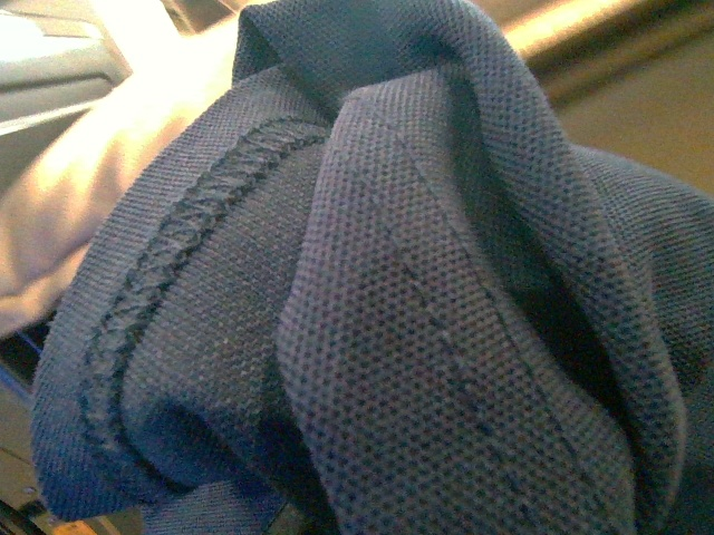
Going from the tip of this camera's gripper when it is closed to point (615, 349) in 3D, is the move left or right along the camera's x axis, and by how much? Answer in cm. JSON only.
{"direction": "right", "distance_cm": 2.5}

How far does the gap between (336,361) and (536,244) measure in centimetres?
3.1

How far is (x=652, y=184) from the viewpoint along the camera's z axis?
6.9cm

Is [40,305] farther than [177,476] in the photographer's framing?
Yes

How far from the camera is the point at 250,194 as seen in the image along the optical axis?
60mm

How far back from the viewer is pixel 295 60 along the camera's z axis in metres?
0.071

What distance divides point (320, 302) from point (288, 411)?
1.6 cm

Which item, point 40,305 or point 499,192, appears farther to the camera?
point 40,305

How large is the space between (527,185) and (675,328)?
3.4 centimetres

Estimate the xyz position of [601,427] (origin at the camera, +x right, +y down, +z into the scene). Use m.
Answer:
(0.031, 0.020, 0.056)

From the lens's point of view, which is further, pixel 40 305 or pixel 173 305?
pixel 40 305

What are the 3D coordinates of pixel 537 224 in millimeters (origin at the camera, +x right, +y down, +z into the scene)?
(23, -6, 57)

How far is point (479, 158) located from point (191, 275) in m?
0.041

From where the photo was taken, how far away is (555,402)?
0.179 feet

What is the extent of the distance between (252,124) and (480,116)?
0.106ft

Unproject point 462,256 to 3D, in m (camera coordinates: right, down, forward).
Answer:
(0.013, -0.002, 0.056)

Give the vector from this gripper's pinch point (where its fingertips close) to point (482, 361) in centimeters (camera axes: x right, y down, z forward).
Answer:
(0.7, -1.2, -4.7)

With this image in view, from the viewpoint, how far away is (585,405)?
5.6 centimetres

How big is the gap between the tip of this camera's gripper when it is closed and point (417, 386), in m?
0.048

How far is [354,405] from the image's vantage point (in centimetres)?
5.3

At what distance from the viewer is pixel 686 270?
0.220 ft

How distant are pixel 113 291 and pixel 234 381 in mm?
20

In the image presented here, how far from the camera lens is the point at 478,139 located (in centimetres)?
6.1

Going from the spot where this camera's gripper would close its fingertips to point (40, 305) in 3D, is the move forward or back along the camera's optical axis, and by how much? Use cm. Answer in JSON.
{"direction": "forward", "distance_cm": 14.8}

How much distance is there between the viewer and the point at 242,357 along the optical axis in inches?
2.20
